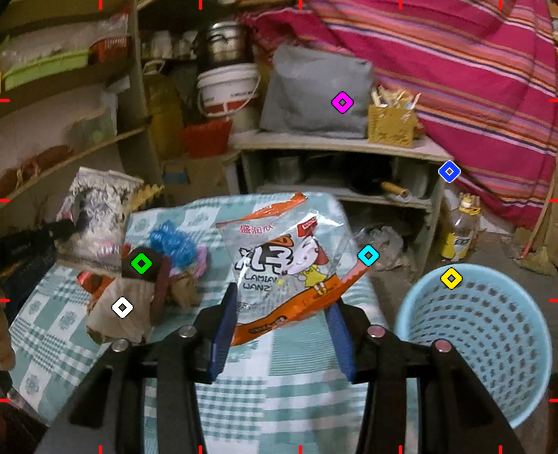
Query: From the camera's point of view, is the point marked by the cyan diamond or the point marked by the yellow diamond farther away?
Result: the point marked by the cyan diamond
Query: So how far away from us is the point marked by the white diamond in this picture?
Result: 241 mm
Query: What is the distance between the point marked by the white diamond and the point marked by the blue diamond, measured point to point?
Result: 1320 mm
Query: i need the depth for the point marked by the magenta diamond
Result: 702 mm
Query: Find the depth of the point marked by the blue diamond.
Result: 930 mm
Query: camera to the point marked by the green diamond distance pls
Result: 311 mm
